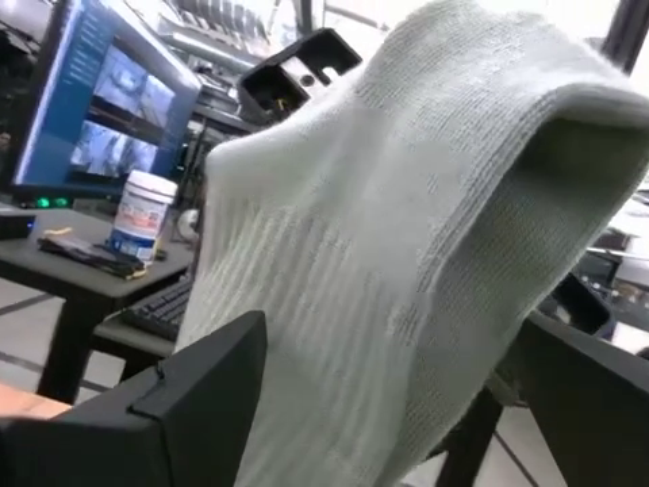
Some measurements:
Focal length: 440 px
Determine whether point <154, 142> is located at a distance greater than 1900 millimetres from the camera.
no
Determine whether point <3, 363> is located at a distance greater than 3900 millimetres from the camera.
no
Determine whether point <175, 282> is located at a distance greater than 2000 millimetres from the camera.
no
